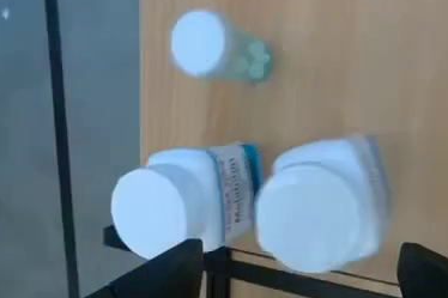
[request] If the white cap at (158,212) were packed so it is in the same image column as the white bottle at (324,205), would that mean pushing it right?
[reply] yes
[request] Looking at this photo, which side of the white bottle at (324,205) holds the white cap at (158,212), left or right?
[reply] left
